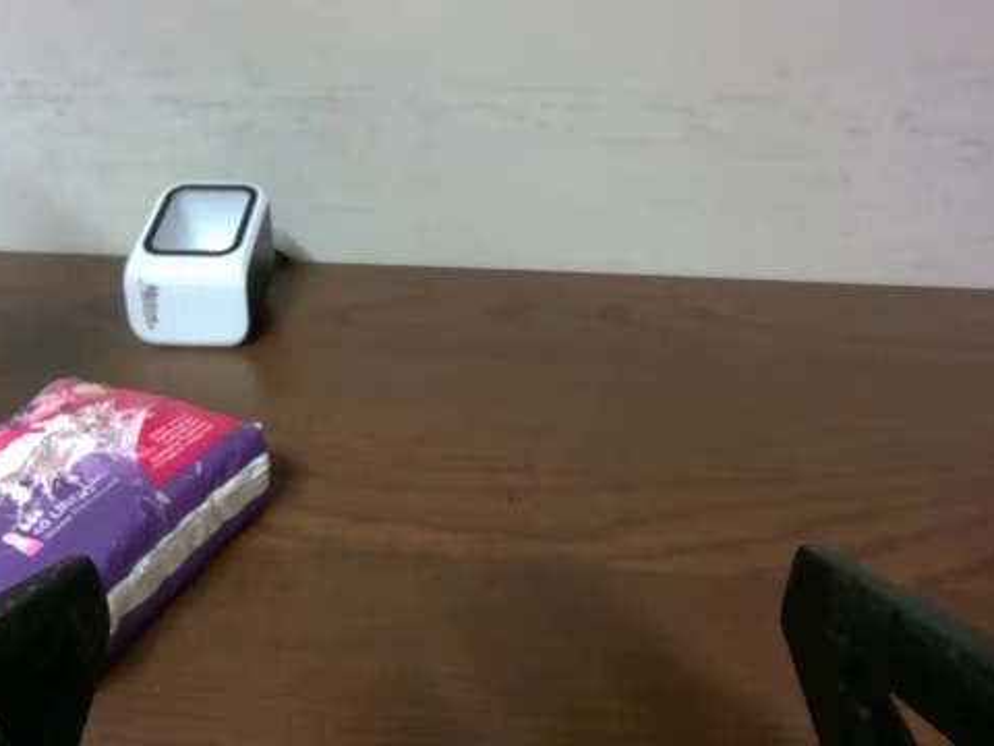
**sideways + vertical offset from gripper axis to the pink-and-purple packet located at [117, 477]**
13.1 cm left, 8.2 cm down

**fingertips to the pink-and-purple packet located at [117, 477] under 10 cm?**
No

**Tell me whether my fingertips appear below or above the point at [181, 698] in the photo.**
Above

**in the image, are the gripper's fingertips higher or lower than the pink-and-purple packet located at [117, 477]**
Lower

